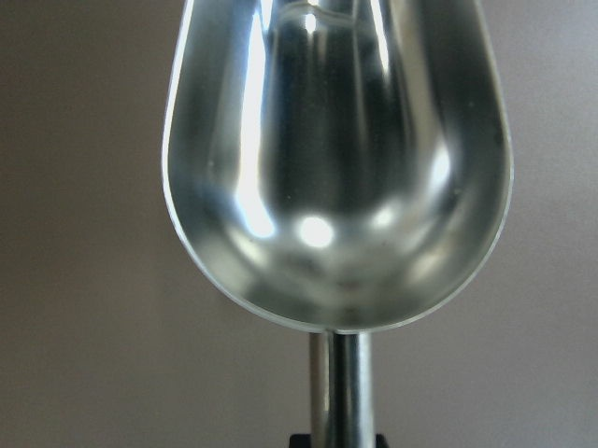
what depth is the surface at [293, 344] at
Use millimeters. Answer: 236 mm
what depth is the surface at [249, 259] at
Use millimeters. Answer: 122 mm
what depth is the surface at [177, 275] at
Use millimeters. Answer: 212 mm
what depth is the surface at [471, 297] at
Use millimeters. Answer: 258 mm
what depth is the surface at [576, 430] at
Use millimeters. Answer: 307 mm
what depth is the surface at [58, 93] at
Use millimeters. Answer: 181 mm
